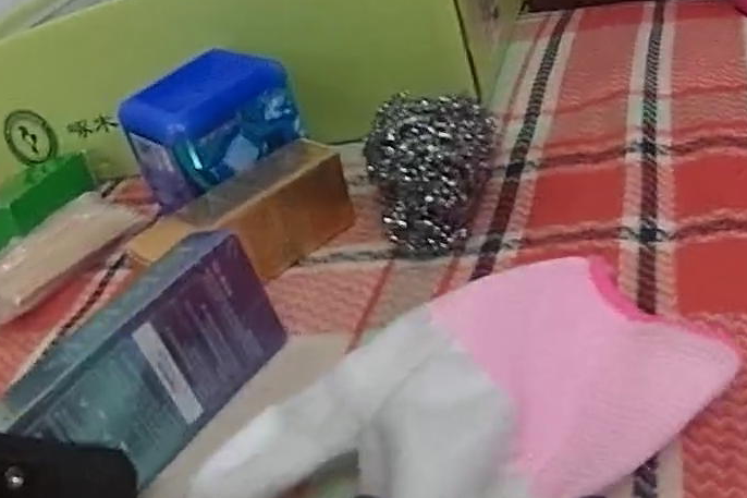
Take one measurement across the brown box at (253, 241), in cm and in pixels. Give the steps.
Actual span: about 3.8 cm
Edges: (220, 184), (274, 276)
Apparent span = sqrt((274 - 220)^2 + (276 - 184)^2) = 107 px
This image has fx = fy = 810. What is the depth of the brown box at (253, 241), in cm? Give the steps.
Depth = focal length * actual span / apparent span = 810 * 3.8 / 107 = 28.8 cm
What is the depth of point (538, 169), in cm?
29.3
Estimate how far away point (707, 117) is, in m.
0.292
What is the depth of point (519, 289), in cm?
17.9
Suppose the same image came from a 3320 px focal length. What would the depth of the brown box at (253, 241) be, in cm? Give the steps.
Depth = focal length * actual span / apparent span = 3320 * 3.8 / 107 = 117.9 cm
